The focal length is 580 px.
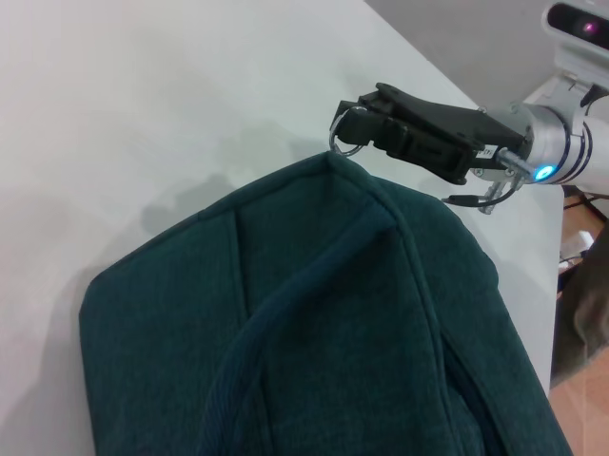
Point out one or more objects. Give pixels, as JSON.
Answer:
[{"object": "ring", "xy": [332, 142]}, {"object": "bag", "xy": [314, 332]}]

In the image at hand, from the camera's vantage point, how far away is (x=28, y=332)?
0.31 m

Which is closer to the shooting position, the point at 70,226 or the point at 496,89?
the point at 70,226

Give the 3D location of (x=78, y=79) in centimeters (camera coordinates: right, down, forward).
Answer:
(-16.0, -11.0, 42.5)

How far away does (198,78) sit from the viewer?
0.50 m

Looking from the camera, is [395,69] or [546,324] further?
[395,69]

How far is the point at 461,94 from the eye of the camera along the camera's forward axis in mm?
775

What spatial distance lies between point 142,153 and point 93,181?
4.9 cm

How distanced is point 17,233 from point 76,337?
2.80 inches

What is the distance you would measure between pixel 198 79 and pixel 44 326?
26.2 centimetres

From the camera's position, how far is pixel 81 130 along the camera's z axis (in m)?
0.40

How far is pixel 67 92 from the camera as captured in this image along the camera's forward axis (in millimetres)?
413

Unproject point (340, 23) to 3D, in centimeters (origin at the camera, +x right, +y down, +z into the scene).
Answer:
(5.0, -24.8, 69.6)

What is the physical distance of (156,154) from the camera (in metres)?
0.43

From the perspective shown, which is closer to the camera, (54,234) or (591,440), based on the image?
(54,234)

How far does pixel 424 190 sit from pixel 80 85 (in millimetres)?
350

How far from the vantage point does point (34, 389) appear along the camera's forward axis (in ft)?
0.98

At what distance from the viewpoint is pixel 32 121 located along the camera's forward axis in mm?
384
